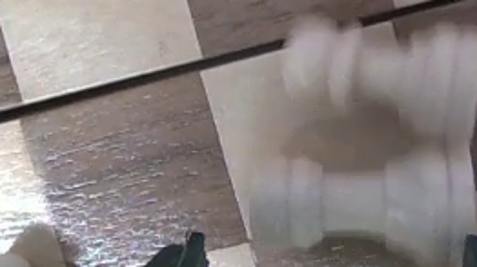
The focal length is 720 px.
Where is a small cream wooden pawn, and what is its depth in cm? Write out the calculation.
Position in the image: (414, 206)
Edge pixels: (250, 208), (474, 208)
Size in the image = 474 - 250 = 224 px
Actual size: about 3.4 cm
Distance = focal length * actual size / size in the image = 720 * 3.4 / 224 = 10.9 cm
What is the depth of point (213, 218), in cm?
11.3
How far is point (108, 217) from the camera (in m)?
0.114
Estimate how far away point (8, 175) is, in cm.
11.5
